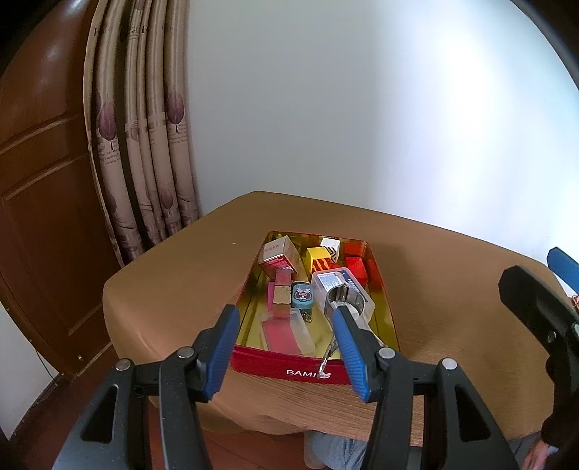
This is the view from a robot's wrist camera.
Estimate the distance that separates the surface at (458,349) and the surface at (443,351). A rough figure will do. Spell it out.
three centimetres
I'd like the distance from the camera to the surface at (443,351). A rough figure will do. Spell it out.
twenty-three centimetres
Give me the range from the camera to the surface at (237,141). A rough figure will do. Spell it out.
seventy-five centimetres
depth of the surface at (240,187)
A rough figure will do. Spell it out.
eighty-six centimetres
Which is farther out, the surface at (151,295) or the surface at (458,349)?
the surface at (151,295)
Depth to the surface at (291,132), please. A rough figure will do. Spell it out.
sixty-five centimetres
